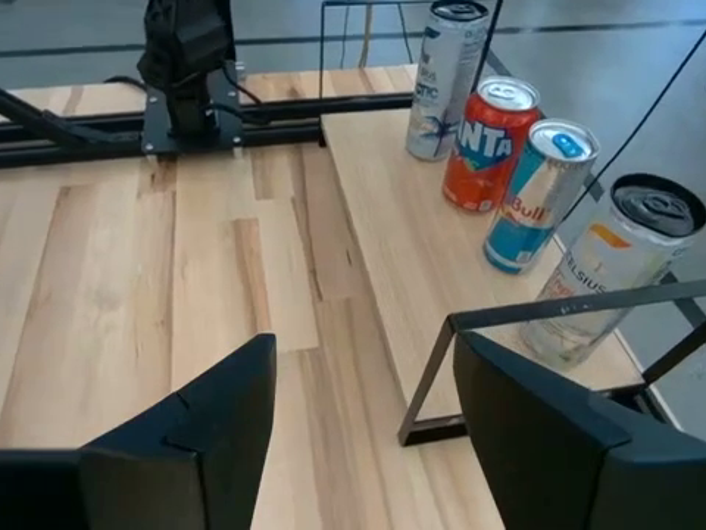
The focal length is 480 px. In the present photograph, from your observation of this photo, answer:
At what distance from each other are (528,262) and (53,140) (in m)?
0.550

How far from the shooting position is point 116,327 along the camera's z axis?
0.438 meters

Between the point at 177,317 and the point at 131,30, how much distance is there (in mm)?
2741

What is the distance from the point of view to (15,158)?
560 mm

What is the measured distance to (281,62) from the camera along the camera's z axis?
248.5cm

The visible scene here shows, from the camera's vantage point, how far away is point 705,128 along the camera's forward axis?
232.7 centimetres

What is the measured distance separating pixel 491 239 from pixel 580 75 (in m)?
2.572

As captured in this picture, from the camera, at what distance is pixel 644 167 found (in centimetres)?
210.0

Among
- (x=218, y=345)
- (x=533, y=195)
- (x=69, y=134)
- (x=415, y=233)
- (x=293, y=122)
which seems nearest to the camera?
(x=533, y=195)

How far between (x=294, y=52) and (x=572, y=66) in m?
1.502

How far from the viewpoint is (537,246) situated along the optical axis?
0.426 metres

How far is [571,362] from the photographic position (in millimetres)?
389

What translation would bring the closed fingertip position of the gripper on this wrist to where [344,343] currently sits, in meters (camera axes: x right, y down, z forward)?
(-0.012, 0.055, 0.338)

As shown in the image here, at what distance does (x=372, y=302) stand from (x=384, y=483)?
0.151 m

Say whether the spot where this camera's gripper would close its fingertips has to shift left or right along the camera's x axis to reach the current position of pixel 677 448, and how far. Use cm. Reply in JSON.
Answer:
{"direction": "right", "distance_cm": 3.5}

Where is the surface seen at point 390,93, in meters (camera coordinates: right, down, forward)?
(0.054, -0.250, 0.701)

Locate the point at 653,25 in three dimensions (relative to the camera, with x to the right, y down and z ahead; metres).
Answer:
(1.842, -1.467, 3.018)

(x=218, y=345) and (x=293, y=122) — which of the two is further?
(x=293, y=122)

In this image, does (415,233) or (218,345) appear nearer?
(218,345)

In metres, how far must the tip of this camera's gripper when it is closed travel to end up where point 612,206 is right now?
0.247

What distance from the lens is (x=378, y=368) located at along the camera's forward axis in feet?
1.426

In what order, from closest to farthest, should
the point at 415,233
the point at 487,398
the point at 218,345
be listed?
the point at 487,398 → the point at 218,345 → the point at 415,233

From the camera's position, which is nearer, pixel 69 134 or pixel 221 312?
pixel 221 312

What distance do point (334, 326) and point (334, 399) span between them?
0.246 ft

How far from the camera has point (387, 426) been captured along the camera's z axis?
0.402 metres

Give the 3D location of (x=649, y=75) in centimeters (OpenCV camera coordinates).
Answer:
(157.6, -100.8, 262.0)

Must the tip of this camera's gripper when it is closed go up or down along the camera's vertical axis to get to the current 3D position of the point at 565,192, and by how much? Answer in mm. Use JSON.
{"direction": "up", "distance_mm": 75}
